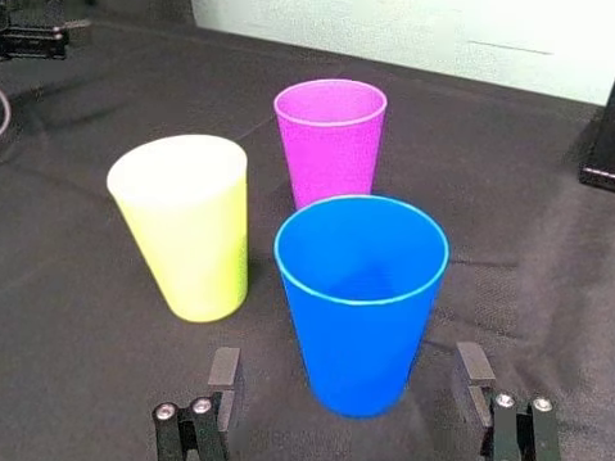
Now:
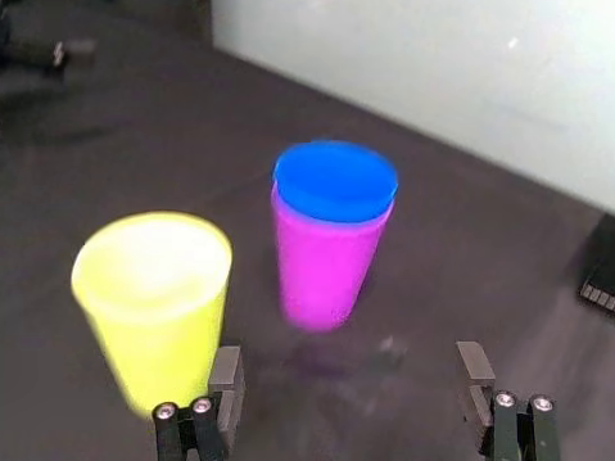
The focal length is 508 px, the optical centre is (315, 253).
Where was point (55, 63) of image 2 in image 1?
[57, 37]
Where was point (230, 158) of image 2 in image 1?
[231, 114]
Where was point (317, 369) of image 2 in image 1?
hidden
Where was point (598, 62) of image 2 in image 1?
out of view
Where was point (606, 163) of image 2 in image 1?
[597, 77]
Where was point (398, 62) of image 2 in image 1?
[379, 17]
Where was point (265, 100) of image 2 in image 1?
[255, 64]
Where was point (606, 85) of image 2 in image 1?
out of view
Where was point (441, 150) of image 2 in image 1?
[430, 79]
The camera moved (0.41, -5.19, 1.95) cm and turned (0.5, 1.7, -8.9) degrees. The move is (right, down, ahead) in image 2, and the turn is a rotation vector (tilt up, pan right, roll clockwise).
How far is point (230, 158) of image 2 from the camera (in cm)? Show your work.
Same point in image 1: (231, 114)
Lens distortion: small
With the camera's turn undone = (231, 114) rotated by (-0.5, -1.7, 8.9) degrees = (238, 106)
Parallax in y = 106 - 158 = -52 px
Pixels from centre = 106 - 253 = -147 px
Depth = (focal length * move down - pixels from centre * move ahead) / parallax = (508 * (-5.19) - (-147) * 1.95) / (-52) = (-2636.52 - (-286.65)) / (-52) = -2349.87 / (-52) = 45.2 cm
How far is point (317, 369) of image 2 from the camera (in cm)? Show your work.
Same point in image 1: hidden, so can't triangulate
Depth by eye ~ 27.9 cm
